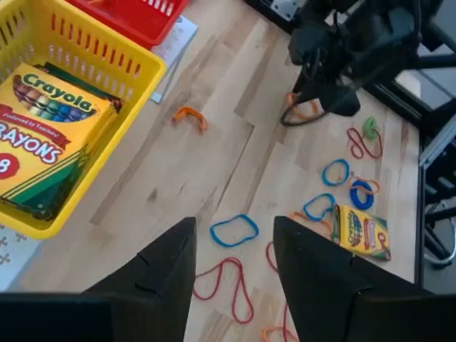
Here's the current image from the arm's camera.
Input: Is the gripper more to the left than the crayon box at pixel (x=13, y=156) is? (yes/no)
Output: No.
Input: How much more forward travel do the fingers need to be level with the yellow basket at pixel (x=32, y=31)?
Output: Roughly 15.8 centimeters.
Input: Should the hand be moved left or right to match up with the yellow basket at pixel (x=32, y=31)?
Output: Left.
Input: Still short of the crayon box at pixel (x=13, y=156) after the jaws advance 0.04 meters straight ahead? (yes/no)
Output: Yes.
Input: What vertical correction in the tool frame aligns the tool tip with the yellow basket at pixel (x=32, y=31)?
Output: Up 7.8 centimeters.
